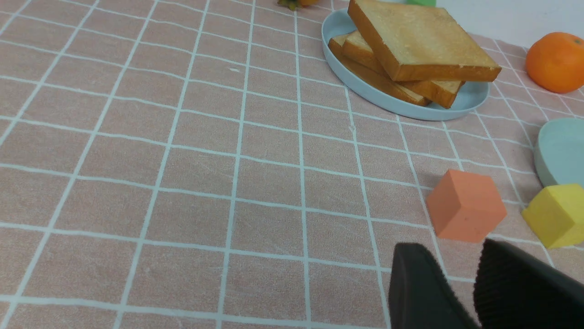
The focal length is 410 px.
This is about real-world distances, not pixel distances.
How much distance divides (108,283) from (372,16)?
34.2 centimetres

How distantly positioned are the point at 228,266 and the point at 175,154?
101 mm

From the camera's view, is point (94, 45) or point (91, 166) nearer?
point (91, 166)

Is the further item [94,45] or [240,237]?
[94,45]

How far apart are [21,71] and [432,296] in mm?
346

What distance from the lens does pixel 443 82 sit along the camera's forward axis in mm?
398

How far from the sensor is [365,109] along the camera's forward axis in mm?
424

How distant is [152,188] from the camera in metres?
0.280

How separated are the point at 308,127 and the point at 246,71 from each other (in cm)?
9.5

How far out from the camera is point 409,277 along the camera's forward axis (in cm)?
9.6

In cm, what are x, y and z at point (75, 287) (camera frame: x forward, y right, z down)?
(21.7, -11.5, 6.2)

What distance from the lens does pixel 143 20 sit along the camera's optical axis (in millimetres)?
427

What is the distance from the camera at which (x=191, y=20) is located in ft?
1.508

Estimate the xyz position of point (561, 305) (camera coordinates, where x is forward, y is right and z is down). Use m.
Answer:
(0.088, 0.057, 0.029)

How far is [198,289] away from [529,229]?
26.7 cm

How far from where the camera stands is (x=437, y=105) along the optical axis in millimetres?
419

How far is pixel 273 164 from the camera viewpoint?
339 mm

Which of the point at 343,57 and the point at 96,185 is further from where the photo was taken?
the point at 343,57

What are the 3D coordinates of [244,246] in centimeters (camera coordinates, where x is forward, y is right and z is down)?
(27.1, -3.4, 5.1)

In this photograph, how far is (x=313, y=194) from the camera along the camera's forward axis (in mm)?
328

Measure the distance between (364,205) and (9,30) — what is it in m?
0.330
